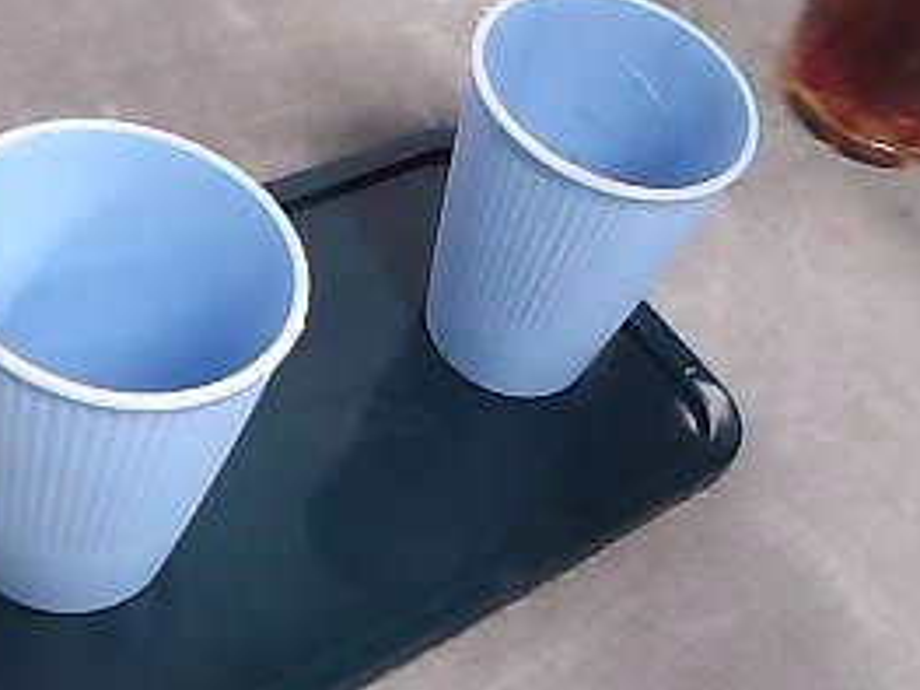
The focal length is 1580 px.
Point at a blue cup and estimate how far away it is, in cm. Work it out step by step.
Position in the image: (120, 281)
Opposite edges: (97, 120), (151, 579)
Apparent size = √((151 - 97)² + (579 - 120)²) = 462 px
True size ≈ 11.7 cm
Depth = focal length · true size / apparent size = 1580 · 11.7 / 462 = 40.0 cm
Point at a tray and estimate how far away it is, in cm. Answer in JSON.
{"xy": [393, 499], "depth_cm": 46.5}
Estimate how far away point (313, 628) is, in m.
0.432
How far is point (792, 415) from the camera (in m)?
0.541
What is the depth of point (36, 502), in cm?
36.6
